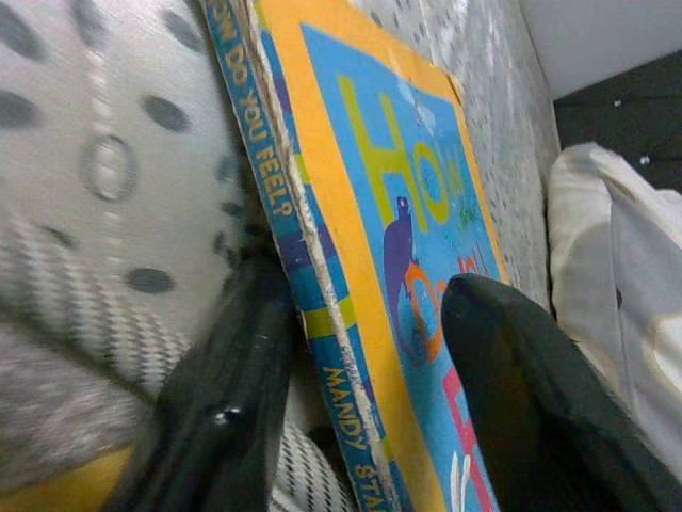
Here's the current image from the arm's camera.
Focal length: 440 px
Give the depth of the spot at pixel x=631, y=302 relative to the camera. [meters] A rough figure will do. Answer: Approx. 0.39 meters.
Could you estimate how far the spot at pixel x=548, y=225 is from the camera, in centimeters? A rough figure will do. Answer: Approx. 56 centimeters.
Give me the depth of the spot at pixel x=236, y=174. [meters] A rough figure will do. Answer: Approx. 0.09 meters.
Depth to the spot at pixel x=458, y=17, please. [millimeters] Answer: Approx. 335 millimeters.
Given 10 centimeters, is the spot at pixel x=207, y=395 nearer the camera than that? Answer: Yes.
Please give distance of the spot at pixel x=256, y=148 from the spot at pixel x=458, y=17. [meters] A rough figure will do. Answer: Approx. 0.31 meters.
